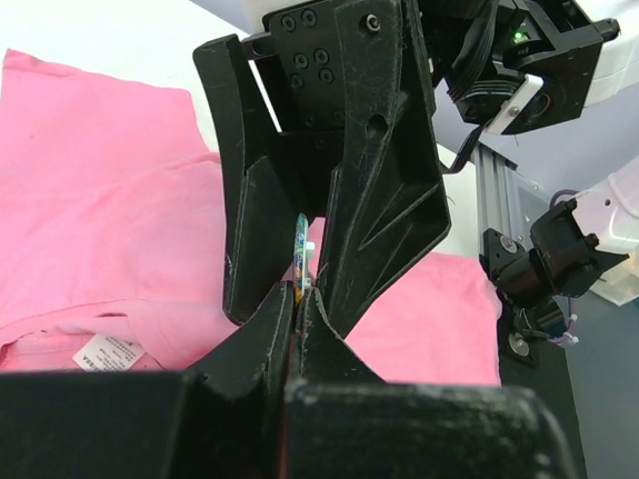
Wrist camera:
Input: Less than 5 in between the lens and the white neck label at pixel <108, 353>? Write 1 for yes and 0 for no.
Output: 0
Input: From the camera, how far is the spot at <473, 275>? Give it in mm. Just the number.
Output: 529
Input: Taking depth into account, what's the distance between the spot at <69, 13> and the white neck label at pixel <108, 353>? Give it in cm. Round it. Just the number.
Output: 42
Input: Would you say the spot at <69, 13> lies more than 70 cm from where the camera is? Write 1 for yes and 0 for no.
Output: 0
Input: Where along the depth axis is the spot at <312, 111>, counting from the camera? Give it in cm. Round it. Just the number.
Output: 20
